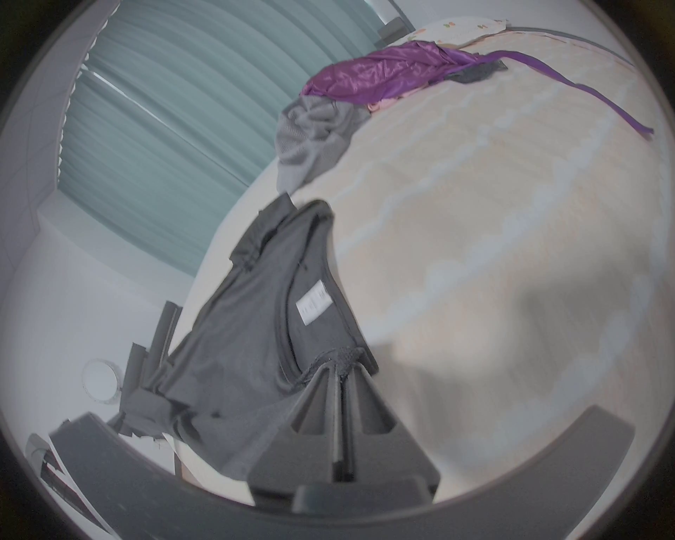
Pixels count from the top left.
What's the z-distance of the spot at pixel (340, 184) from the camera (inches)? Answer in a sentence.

The depth is 8.6 in.

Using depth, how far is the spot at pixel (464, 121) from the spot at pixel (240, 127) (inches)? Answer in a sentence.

They're about 62.9 in apart.

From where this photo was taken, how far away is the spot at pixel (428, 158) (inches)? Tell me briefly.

Approximately 5.4 in.

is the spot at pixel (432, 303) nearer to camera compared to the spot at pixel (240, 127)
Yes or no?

Yes.

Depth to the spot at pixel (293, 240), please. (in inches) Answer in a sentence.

It's about 8.4 in away.

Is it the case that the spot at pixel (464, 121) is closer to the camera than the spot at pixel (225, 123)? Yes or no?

Yes.

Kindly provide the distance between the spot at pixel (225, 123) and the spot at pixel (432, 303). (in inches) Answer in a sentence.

That's roughly 68.0 in.

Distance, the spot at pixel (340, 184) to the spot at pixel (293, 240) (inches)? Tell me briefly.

About 3.7 in.

